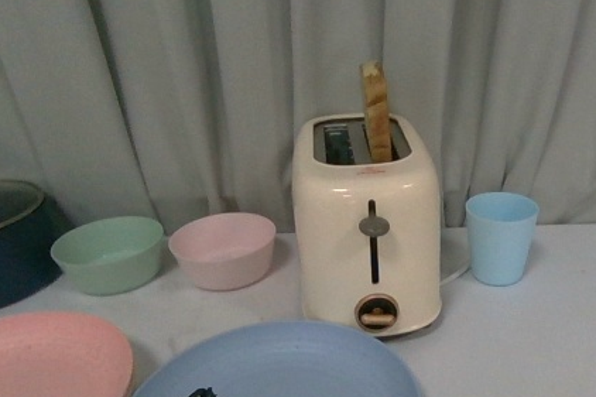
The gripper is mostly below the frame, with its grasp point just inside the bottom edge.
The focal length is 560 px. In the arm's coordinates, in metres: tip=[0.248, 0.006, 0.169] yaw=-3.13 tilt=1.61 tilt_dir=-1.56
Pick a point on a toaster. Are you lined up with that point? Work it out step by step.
Toaster: at (369, 238)
Spot straight below the gripper: below the picture
Gap right in the picture ~ -0.018 m
Gap up in the picture ~ 0.354 m
Picture right, in the arm's axes = (cos(yaw), sin(yaw)) = (cos(-3.13), sin(-3.13)) = (-1.000, -0.012)
Picture up, in the arm's axes = (-sin(yaw), cos(yaw)) = (0.012, -1.000)
Move = gap right * picture right + gap up * picture up = -0.018 * (-1.000, -0.012) + 0.354 * (0.012, -1.000) = (0.022, -0.354) m
Target = tip + move = (0.248, 0.006) + (0.022, -0.354) = (0.270, -0.348) m
Distance to move = sqrt(0.022**2 + (-0.354)**2) = 0.355 m
Lined up (within 0.02 m)? 0.355 >= 0.02, so no
